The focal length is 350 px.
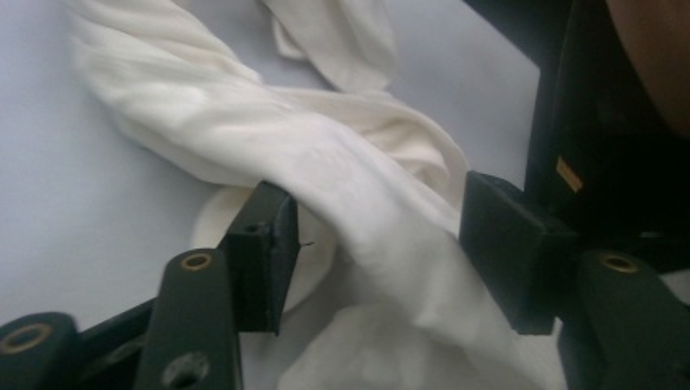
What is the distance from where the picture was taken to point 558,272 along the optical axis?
74mm

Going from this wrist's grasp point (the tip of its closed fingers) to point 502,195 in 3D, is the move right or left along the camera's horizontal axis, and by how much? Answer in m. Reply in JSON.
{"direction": "right", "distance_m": 0.029}

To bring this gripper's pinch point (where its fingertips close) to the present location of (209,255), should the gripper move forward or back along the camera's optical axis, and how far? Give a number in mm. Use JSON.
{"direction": "back", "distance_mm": 41}

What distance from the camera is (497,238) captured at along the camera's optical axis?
0.09 meters

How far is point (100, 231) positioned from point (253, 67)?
0.12 meters

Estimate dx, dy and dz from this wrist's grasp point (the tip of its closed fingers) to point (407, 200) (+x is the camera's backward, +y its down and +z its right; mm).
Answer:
(-5, 0, 11)

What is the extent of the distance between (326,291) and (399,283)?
0.07 meters

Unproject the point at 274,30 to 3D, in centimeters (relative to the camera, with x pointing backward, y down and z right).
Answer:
(-22.0, -10.3, -4.4)

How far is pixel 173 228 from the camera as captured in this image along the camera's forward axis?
0.464 feet

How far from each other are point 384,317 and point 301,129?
0.08 m

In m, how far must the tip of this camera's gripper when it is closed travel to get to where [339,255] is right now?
0.06

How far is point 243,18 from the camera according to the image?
21.5 centimetres

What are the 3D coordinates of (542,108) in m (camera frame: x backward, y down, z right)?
(-0.351, -0.087, 0.198)

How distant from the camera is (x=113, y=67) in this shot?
10.9 centimetres

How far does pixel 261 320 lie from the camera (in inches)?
2.95

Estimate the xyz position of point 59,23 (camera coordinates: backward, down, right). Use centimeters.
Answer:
(-15.7, -7.7, -12.8)

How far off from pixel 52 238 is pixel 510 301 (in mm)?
145

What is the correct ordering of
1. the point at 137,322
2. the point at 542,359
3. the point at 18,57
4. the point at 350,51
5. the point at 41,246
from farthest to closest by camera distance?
the point at 350,51 > the point at 18,57 > the point at 41,246 > the point at 542,359 > the point at 137,322

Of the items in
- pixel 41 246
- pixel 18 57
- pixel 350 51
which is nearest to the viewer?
pixel 41 246

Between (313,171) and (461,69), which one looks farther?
(461,69)

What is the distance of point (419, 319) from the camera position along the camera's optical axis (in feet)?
0.33

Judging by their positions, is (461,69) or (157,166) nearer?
(157,166)

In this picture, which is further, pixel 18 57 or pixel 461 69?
pixel 461 69

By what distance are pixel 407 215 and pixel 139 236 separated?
0.10 metres

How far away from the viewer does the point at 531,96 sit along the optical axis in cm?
35.4

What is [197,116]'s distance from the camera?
10.0 centimetres

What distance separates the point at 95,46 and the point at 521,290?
0.14 meters
